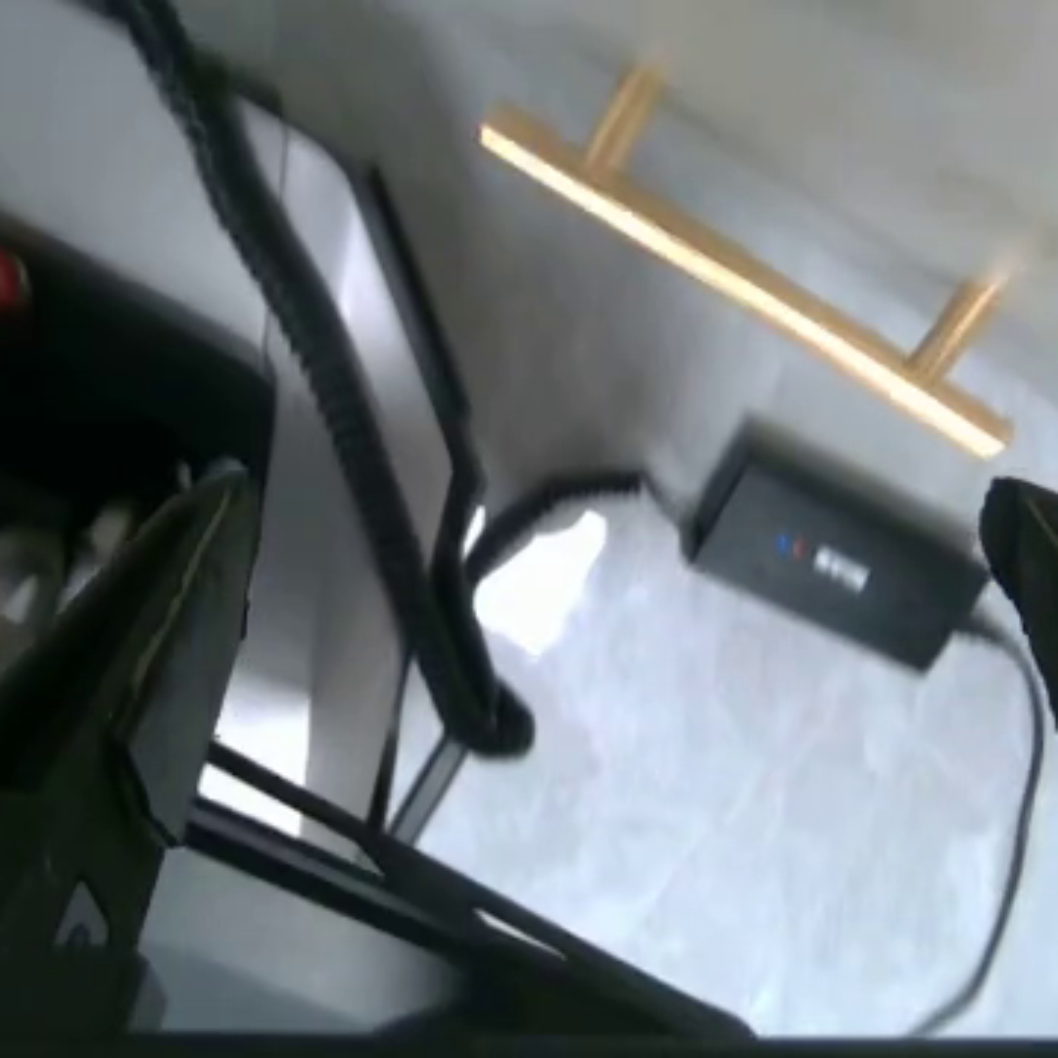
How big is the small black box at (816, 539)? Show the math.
Actual size ≈ 22.3 cm
Edges: (705, 488), (972, 612)
Size in pixels = √((972 - 705)² + (612 - 488)²) = 294 px
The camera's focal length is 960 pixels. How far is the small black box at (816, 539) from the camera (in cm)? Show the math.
Depth = focal length × actual size / size in pixels = 960 × 22.3 / 294 = 72.8 cm
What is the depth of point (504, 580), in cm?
74.1
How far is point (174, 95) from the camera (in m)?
0.393
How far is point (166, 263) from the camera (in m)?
0.434
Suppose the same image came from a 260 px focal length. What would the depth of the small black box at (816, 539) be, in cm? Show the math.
Depth = focal length × actual size / size in pixels = 260 × 22.3 / 294 = 19.7 cm
